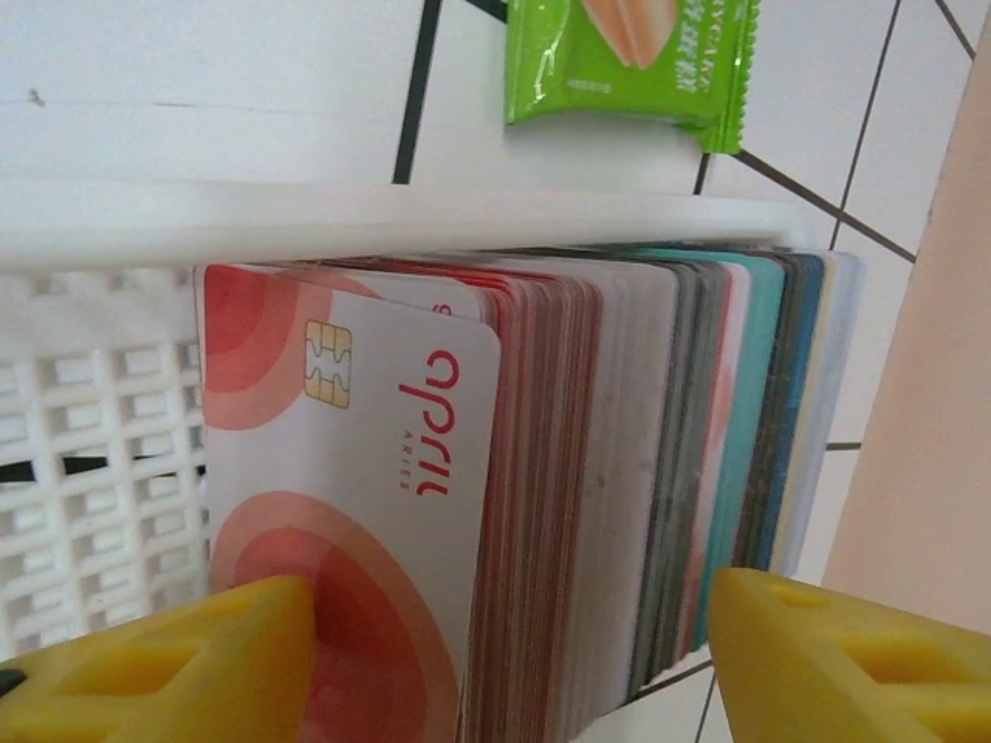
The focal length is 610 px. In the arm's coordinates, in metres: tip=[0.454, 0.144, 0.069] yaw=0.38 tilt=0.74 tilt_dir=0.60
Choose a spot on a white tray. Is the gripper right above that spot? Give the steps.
White tray: at (92, 432)
Spot straight below the gripper: (508, 603)
Error right in the image: about -0.042 m
Error up in the image: about 0.027 m
Image right, in the arm's axes = (cos(yaw), sin(yaw)) = (cos(0.38), sin(0.38)) = (0.929, 0.371)
Image up, in the arm's axes = (-sin(yaw), cos(yaw)) = (-0.371, 0.929)
Move = error right * image right + error up * image up = -0.042 * (0.929, 0.371) + 0.027 * (-0.371, 0.929) = (-0.049, 0.010) m
Target = tip + move = (0.454, 0.144) + (-0.049, 0.010) = (0.405, 0.154) m
Length of the move = sqrt((-0.049)^2 + 0.010^2) = 0.050 m
Lined up (within 0.02 m)? 0.050 >= 0.02, so no
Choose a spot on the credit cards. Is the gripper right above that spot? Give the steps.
Credit cards: at (511, 465)
Spot straight below the gripper: (508, 603)
Error right in the image: about -0.004 m
Error up in the image: about 0.026 m
Image right, in the arm's axes = (cos(yaw), sin(yaw)) = (cos(0.38), sin(0.38)) = (0.929, 0.371)
Image up, in the arm's axes = (-sin(yaw), cos(yaw)) = (-0.371, 0.929)
Move = error right * image right + error up * image up = -0.004 * (0.929, 0.371) + 0.026 * (-0.371, 0.929) = (-0.013, 0.023) m
Target = tip + move = (0.454, 0.144) + (-0.013, 0.023) = (0.441, 0.167) m
Length of the move = sqrt((-0.013)^2 + 0.023^2) = 0.026 m
Lined up (within 0.02 m)? 0.026 >= 0.02, so no
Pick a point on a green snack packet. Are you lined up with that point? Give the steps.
Green snack packet: at (627, 54)
Spot straight below the gripper: (508, 603)
Error right in the image: about 0.069 m
Error up in the image: about 0.087 m
Image right, in the arm's axes = (cos(yaw), sin(yaw)) = (cos(0.38), sin(0.38)) = (0.929, 0.371)
Image up, in the arm's axes = (-sin(yaw), cos(yaw)) = (-0.371, 0.929)
Move = error right * image right + error up * image up = 0.069 * (0.929, 0.371) + 0.087 * (-0.371, 0.929) = (0.032, 0.106) m
Target = tip + move = (0.454, 0.144) + (0.032, 0.106) = (0.486, 0.250) m
Length of the move = sqrt(0.032^2 + 0.106^2) = 0.111 m
Lined up (within 0.02 m)? 0.111 >= 0.02, so no
